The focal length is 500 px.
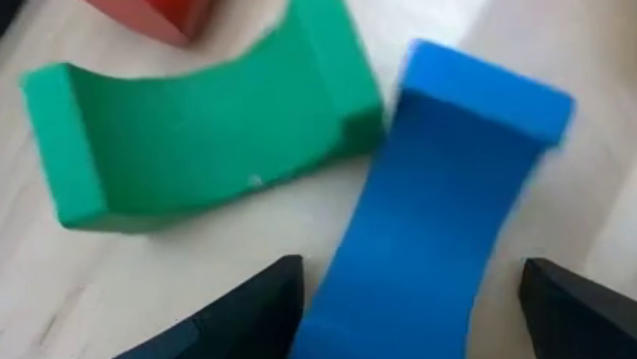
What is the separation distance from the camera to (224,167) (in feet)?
0.345

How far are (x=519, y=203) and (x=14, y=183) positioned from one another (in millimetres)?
111

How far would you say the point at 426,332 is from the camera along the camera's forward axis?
8.0cm

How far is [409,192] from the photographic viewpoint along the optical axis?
90 millimetres

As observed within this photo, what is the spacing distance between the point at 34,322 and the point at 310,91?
3.03 inches

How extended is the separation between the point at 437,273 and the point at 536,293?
0.077 ft

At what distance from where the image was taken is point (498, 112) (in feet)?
0.254

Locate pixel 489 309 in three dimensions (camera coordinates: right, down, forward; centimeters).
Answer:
(3.6, 2.7, 10.0)

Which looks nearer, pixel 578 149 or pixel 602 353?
pixel 602 353

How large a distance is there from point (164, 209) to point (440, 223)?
2.10 inches

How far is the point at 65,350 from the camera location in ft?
0.353

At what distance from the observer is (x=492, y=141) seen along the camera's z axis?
83mm

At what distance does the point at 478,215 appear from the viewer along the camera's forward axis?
87 mm

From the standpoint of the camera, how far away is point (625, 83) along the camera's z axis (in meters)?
0.104

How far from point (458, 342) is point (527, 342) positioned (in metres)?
0.028

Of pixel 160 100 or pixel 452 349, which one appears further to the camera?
pixel 160 100

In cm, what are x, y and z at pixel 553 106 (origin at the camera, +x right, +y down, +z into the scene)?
(3.7, -1.2, 7.7)

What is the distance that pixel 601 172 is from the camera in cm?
10.1

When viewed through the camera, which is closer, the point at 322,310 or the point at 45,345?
the point at 322,310

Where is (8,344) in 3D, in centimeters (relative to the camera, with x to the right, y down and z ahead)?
(-6.6, 3.5, 10.9)
